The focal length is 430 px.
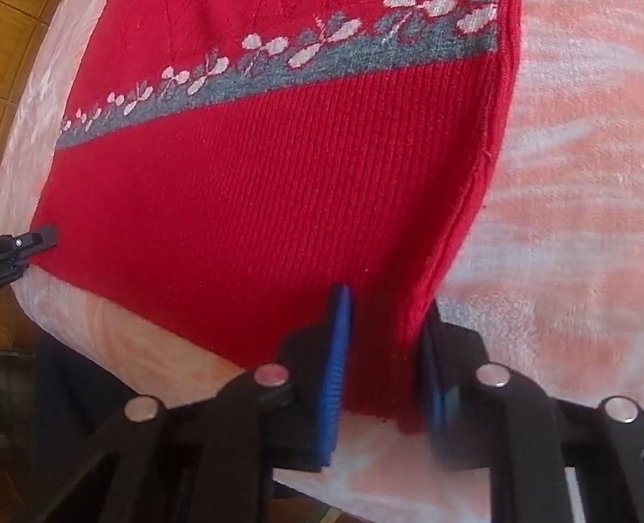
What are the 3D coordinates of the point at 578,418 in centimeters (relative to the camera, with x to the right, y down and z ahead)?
(4.9, 3.4, 6.9)

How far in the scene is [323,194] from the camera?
0.139 meters

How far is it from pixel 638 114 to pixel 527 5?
0.168 feet

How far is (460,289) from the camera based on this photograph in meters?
0.110

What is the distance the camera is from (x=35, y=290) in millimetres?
328

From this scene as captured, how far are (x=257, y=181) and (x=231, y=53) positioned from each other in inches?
2.99

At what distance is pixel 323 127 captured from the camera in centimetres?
14.2

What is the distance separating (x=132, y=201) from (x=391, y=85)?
6.35 inches

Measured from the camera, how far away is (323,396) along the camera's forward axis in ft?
0.265

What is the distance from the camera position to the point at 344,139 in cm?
13.6

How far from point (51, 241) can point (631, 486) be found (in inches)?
14.54

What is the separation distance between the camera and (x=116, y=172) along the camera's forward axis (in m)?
0.240

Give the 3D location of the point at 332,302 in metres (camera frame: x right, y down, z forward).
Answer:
(0.003, 0.011, 0.113)

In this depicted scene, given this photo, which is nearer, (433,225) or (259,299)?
(433,225)

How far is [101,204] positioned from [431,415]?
244 millimetres

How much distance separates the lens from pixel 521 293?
0.326ft

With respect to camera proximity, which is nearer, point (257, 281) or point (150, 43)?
point (257, 281)

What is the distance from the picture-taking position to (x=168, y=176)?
0.201 meters

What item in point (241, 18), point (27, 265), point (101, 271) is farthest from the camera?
point (27, 265)

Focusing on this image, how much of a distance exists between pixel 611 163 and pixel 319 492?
0.137 meters

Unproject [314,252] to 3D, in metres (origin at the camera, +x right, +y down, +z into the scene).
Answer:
(-0.002, -0.003, 0.139)

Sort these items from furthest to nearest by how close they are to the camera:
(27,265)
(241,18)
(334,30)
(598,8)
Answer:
(27,265), (241,18), (334,30), (598,8)

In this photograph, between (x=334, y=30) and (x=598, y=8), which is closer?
(x=598, y=8)
